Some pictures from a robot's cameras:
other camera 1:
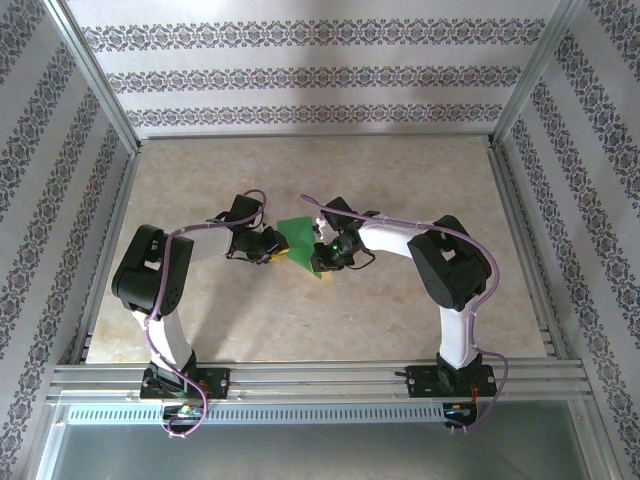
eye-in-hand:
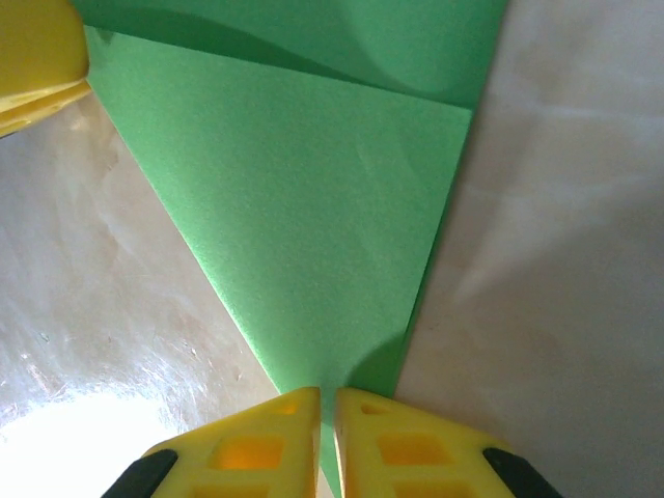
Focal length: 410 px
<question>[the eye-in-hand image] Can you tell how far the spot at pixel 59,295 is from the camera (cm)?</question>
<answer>14.8</answer>
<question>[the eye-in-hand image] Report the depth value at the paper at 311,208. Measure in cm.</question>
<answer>7.9</answer>
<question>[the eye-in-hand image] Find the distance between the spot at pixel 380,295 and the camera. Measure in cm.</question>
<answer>7.8</answer>
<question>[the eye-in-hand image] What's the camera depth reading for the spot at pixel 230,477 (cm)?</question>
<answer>5.8</answer>
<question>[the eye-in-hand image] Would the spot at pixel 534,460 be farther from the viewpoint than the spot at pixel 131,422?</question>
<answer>no</answer>
